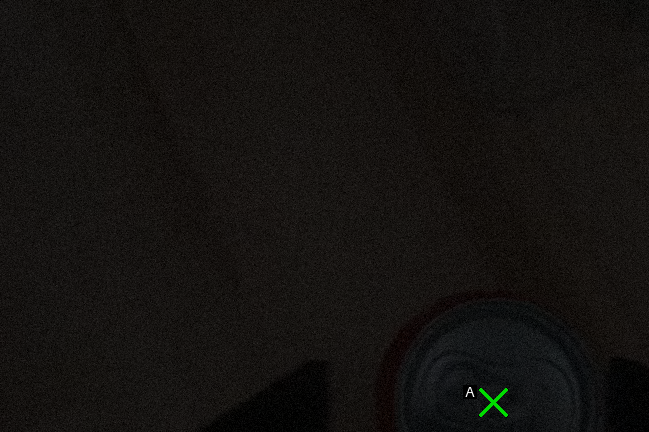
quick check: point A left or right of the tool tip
right
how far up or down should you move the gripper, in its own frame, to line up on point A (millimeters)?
down: 26
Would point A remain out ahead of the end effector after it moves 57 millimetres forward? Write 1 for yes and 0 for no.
0
